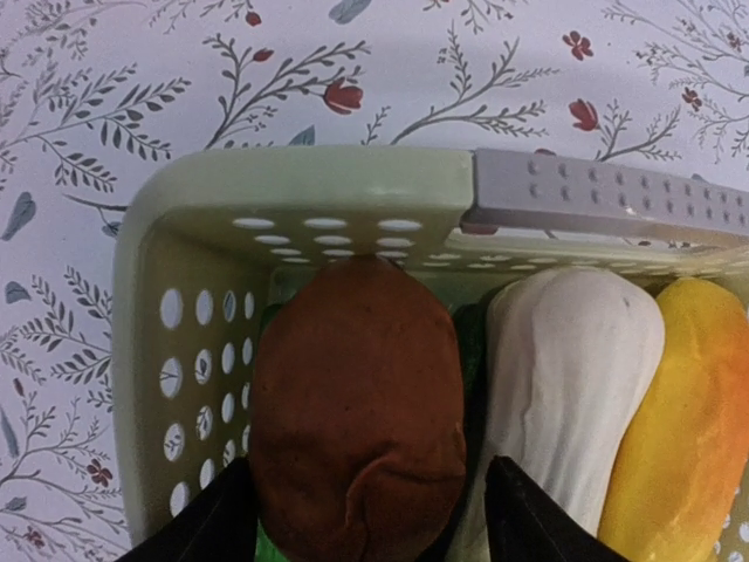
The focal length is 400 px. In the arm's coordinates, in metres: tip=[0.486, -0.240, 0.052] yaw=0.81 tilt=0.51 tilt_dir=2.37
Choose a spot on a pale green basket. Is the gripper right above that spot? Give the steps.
Pale green basket: at (229, 228)
Going straight down, the gripper lands at: (372, 477)
Gap right in the image ≈ -0.029 m
Gap up in the image ≈ 0.059 m
Image right, in the arm's axes = (cos(yaw), sin(yaw)) = (cos(0.81), sin(0.81)) = (0.689, 0.724)
Image up, in the arm's axes = (-sin(yaw), cos(yaw)) = (-0.724, 0.689)
Move = gap right · image right + gap up · image up = -0.029 · (0.689, 0.724) + 0.059 · (-0.724, 0.689) = (-0.063, 0.020) m
Target = tip + move = (0.486, -0.240) + (-0.063, 0.020) = (0.423, -0.220) m
Distance to move = √((-0.063)² + 0.020²) = 0.066 m
Lined up (within 0.02 m)? 0.066 ≥ 0.02, so no
